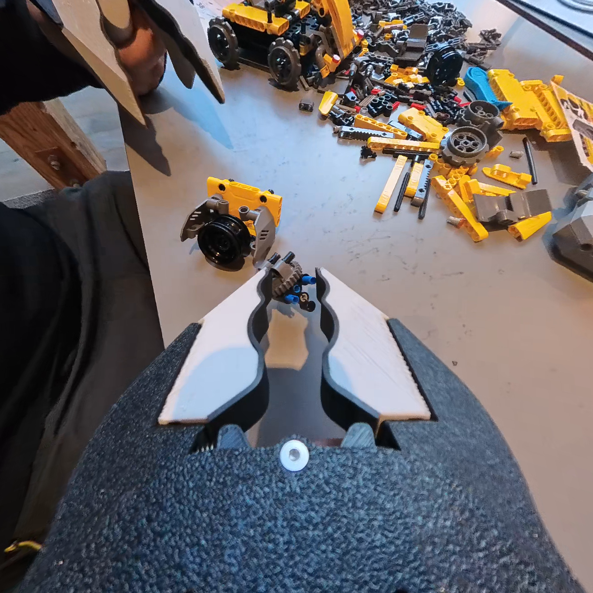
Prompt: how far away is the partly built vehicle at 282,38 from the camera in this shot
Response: 24.9 cm

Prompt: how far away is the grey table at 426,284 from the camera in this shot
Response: 18.6 cm

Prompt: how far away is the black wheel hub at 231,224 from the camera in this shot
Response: 16.7 cm

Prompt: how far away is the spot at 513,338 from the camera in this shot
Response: 17.0 cm

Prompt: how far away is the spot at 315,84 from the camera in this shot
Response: 28.3 cm

